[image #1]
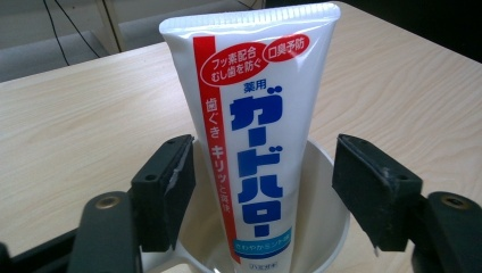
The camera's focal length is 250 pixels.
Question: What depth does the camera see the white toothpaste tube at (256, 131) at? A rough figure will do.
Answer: around 4 inches

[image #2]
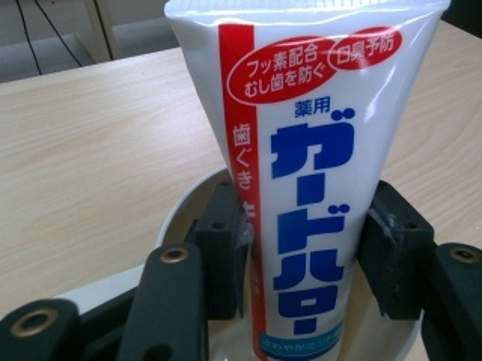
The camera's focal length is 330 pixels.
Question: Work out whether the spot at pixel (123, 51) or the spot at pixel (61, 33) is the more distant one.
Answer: the spot at pixel (123, 51)

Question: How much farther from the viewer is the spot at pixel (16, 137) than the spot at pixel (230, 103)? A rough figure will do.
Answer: around 8 inches

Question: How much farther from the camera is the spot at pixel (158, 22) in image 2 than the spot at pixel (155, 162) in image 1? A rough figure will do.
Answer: 57 inches

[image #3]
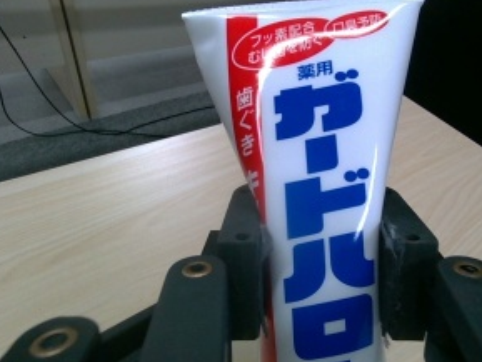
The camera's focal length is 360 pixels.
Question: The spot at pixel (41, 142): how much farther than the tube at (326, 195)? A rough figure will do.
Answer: around 53 inches

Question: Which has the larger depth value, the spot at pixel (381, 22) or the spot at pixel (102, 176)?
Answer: the spot at pixel (102, 176)

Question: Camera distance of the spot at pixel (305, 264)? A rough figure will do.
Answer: around 3 inches

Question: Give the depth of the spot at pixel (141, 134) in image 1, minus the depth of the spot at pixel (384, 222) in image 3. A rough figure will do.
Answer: 6 inches

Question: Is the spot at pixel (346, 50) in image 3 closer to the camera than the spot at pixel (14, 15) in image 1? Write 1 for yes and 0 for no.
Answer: 1

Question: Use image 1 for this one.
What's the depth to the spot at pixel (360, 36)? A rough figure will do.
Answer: around 16 inches

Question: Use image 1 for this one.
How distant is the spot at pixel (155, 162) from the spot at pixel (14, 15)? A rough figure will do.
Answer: around 53 inches

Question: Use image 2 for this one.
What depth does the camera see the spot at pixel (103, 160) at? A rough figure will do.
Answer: around 10 inches

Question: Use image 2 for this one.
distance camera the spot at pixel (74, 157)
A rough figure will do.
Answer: around 10 inches

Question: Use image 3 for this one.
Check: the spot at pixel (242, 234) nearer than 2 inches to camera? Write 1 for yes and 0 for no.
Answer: 0

